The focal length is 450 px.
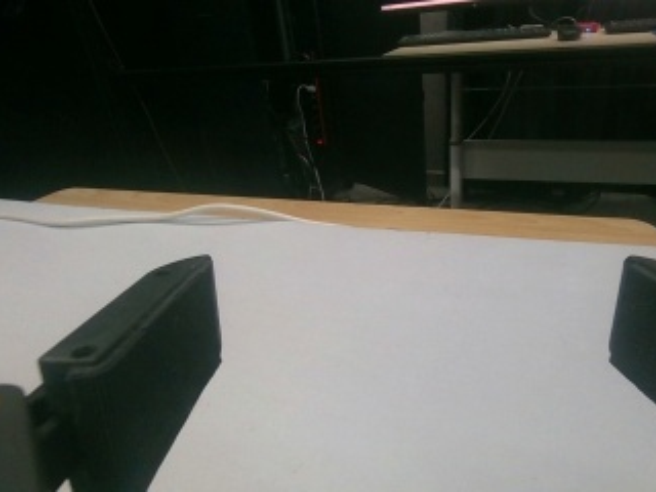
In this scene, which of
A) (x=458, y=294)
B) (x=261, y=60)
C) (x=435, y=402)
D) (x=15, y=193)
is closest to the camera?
(x=435, y=402)

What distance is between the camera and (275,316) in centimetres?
31.8

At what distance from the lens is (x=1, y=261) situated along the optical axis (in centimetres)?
45.8

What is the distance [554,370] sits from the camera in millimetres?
238

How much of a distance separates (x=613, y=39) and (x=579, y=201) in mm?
1091

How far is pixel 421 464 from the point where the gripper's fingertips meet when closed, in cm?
13.1

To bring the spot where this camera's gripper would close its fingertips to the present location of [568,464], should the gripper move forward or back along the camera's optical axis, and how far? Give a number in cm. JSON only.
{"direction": "forward", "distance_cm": 7.7}

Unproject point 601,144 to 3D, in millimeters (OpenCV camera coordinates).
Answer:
(962, -357, 1485)

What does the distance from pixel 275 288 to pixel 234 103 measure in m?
1.411

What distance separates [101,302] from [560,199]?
6.793 ft

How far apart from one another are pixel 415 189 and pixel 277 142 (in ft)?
2.362

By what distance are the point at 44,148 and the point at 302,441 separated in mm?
1438

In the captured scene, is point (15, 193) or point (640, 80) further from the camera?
point (640, 80)

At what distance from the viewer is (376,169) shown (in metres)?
2.214

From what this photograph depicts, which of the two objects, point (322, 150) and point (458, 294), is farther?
point (322, 150)

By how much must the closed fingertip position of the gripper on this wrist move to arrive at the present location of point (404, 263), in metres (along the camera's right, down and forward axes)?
(0.046, 0.008, 0.251)

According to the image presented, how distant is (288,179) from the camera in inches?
73.41

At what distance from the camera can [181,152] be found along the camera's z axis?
1665 mm

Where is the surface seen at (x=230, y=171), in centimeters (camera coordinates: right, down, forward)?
(-37.0, -28.9, 175.4)

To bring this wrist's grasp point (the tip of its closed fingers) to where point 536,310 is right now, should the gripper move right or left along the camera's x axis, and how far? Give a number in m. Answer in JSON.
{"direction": "right", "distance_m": 0.122}

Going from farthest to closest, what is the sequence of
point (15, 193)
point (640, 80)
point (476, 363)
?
point (640, 80) > point (15, 193) > point (476, 363)

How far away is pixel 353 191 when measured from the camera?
241.1cm

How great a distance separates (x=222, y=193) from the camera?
181.2cm

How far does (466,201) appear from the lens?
2.051 meters

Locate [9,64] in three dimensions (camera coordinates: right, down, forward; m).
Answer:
(-0.840, -0.482, 1.246)

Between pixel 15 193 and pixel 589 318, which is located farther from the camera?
pixel 15 193

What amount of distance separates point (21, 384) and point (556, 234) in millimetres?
420
